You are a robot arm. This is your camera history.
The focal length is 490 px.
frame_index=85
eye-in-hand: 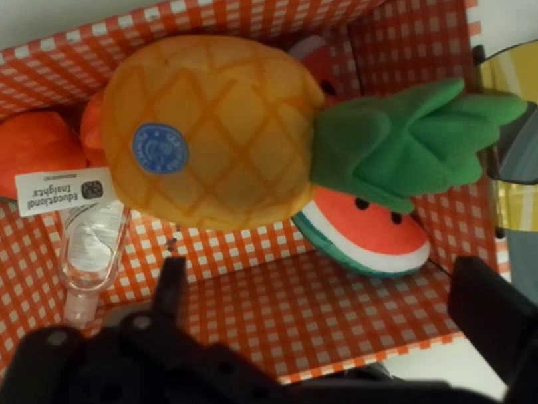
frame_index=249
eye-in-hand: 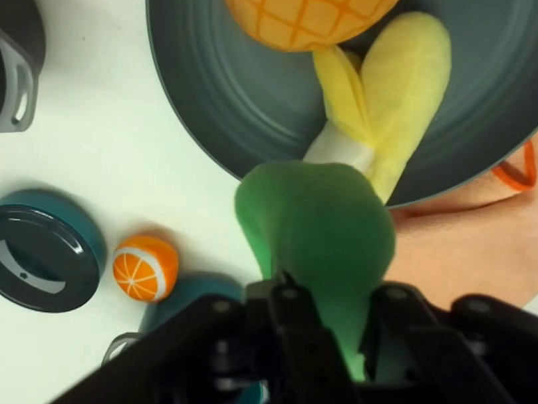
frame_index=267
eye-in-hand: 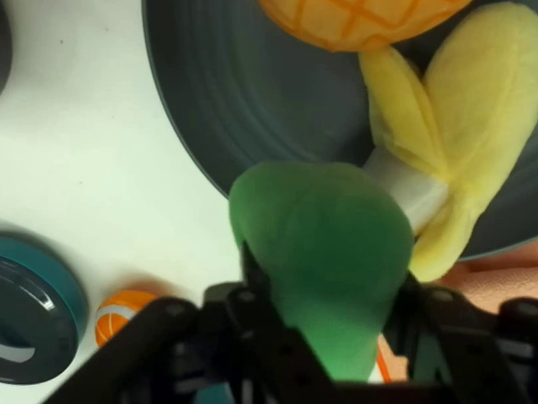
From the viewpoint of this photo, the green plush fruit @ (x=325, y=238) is 15 cm away.
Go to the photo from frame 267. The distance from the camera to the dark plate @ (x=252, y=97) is 26 cm.
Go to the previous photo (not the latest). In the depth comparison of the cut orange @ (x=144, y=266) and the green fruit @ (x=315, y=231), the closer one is the green fruit.
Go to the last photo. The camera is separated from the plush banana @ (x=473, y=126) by 21 cm.
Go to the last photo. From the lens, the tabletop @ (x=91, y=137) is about 28 cm away.
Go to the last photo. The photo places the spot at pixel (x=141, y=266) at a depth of 32 cm.
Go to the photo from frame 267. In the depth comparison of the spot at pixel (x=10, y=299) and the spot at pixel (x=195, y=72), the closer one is the spot at pixel (x=195, y=72).
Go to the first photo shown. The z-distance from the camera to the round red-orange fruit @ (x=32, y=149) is 24 cm.
